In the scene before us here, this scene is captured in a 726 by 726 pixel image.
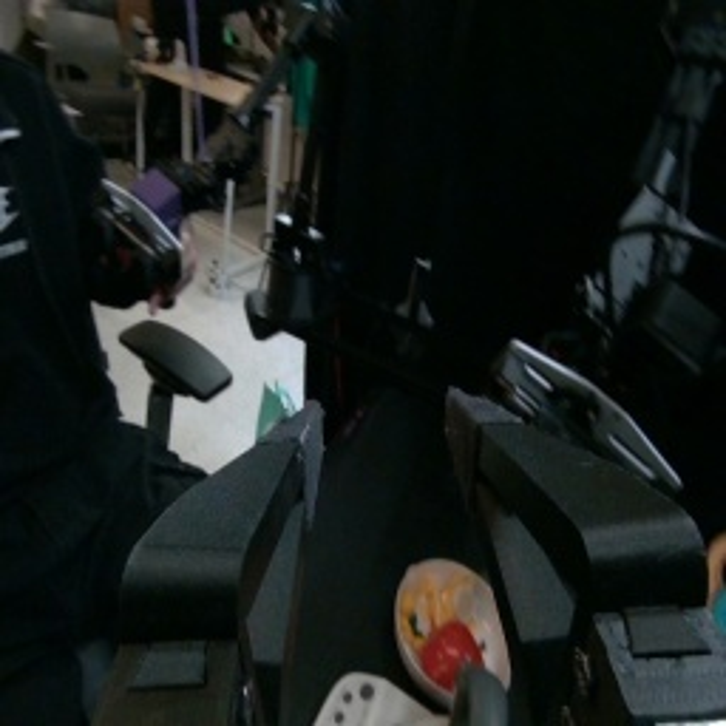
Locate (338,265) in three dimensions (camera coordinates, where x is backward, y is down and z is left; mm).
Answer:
(-1016, -166, 59)

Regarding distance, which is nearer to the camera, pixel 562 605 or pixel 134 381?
pixel 562 605

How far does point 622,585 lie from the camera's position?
7.1 cm

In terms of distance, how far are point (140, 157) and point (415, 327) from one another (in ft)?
12.241

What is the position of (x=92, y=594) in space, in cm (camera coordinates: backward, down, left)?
(-62.2, 24.5, 38.5)

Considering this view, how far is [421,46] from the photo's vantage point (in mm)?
838

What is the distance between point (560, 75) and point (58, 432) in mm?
885

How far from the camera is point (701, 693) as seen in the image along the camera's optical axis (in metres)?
0.064

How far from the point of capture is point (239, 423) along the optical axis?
205.5 cm

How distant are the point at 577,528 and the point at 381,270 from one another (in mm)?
957

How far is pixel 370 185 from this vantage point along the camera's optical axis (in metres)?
0.981

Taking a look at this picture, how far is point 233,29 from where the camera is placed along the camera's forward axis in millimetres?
3610

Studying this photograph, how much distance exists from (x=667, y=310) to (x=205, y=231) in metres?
3.954

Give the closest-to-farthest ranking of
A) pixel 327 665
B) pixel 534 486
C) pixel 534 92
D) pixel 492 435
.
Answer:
pixel 534 486
pixel 492 435
pixel 327 665
pixel 534 92

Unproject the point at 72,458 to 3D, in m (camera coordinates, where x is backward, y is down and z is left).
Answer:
(-0.659, 0.107, 0.437)

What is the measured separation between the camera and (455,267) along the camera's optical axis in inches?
35.40

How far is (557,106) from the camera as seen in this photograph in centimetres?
74.0

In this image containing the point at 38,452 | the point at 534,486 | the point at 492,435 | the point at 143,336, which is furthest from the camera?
the point at 143,336

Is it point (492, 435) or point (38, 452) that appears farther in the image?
point (38, 452)

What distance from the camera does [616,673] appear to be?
0.226 ft

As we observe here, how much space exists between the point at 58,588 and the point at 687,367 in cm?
71.3

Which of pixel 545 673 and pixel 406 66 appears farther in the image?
pixel 406 66

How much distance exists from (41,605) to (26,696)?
7.6 centimetres
